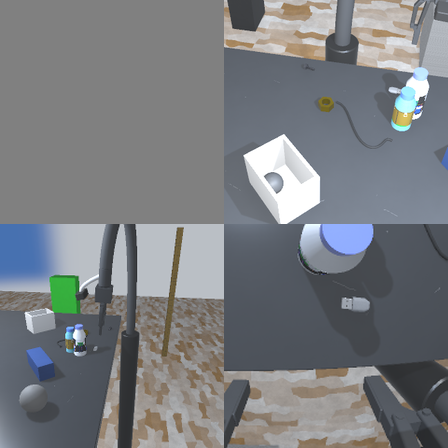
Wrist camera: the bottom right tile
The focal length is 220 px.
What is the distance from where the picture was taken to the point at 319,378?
1.198 meters

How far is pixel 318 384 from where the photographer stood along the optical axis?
120.6 centimetres

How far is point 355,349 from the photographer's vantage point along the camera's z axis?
0.268 m

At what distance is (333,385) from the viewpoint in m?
1.227

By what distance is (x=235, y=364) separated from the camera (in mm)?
242

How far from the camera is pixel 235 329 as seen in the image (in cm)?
23.2

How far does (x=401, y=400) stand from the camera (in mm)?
1361

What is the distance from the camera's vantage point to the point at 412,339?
0.924 ft

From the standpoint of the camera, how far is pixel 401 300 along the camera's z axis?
26.4cm
